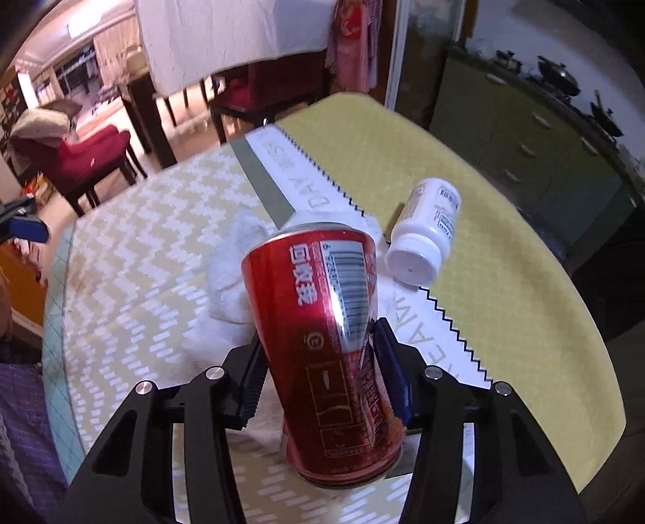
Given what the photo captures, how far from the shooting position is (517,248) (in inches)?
6.15

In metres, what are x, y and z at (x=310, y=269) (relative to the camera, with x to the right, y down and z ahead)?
(-0.003, 0.002, 0.081)

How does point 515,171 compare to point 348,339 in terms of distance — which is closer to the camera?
point 348,339

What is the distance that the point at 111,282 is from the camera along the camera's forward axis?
16.3 cm

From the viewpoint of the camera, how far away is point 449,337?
0.14 meters

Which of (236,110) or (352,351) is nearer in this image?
(352,351)

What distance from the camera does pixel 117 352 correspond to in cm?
13.2

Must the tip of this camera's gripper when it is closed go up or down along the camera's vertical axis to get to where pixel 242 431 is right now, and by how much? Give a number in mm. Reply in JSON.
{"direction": "down", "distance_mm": 58}

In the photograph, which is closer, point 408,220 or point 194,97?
point 408,220

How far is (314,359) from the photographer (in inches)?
2.95

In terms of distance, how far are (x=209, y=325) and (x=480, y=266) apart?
19.9cm

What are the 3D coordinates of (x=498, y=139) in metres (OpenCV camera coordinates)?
(1.018, -0.717, 1.012)

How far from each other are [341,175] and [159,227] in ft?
0.58

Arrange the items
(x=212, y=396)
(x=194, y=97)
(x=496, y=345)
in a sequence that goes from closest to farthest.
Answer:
(x=212, y=396) → (x=496, y=345) → (x=194, y=97)

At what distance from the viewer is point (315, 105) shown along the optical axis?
0.941 ft

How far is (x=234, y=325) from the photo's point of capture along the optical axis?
5.82 inches

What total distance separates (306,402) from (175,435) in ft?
0.34

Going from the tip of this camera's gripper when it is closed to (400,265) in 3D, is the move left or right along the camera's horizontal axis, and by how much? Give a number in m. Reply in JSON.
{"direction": "right", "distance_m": 0.050}

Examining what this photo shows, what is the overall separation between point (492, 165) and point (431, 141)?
4.582 feet

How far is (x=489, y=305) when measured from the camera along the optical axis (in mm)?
147

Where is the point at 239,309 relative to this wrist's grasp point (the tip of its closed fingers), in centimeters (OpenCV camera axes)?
(-5.1, -0.9, 2.0)

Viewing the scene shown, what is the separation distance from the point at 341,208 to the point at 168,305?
15.3 centimetres

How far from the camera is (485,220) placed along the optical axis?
17.2cm

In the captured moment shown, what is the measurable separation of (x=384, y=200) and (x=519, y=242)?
0.12 m

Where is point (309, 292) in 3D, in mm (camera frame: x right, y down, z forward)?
(-3, 9, 78)

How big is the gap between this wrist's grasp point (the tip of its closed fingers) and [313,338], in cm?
5.6

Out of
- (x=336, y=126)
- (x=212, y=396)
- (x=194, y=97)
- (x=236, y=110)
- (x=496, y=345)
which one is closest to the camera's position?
(x=212, y=396)
